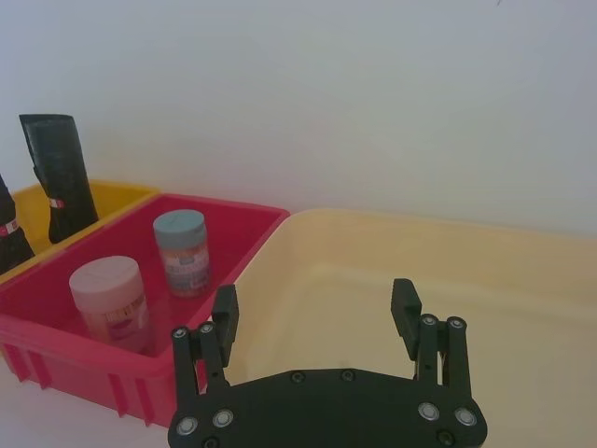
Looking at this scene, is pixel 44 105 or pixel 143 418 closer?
pixel 143 418

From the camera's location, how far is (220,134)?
44.6 centimetres

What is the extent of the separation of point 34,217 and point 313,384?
49.8 cm

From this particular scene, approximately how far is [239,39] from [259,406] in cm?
36.9

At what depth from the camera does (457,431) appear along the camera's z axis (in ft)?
0.318

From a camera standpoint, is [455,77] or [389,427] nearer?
[389,427]

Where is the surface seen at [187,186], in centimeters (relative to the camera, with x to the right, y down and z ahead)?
(-14.7, -5.2, 49.8)

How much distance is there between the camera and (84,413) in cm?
26.2

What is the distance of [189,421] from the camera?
105 mm

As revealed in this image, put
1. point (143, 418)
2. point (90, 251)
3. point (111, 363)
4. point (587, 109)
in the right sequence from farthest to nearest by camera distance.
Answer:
point (90, 251), point (587, 109), point (143, 418), point (111, 363)

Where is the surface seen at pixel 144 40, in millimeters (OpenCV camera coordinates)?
(-174, -210, 417)

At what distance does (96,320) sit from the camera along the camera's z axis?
0.879 feet

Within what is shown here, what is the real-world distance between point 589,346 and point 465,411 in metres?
0.304

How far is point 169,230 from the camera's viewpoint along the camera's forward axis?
344 mm

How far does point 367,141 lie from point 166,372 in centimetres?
29.0

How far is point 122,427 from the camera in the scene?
25.3 centimetres

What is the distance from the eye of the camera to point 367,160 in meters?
0.400

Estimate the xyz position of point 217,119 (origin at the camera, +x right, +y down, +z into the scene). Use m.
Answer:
(-0.093, -0.125, 0.436)

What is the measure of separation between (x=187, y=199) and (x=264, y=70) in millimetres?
174

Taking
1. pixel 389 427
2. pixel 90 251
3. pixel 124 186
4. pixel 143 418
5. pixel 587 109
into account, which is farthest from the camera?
pixel 124 186

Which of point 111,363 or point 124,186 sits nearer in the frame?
point 111,363

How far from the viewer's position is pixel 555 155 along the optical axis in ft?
1.087

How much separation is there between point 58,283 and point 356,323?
0.906ft
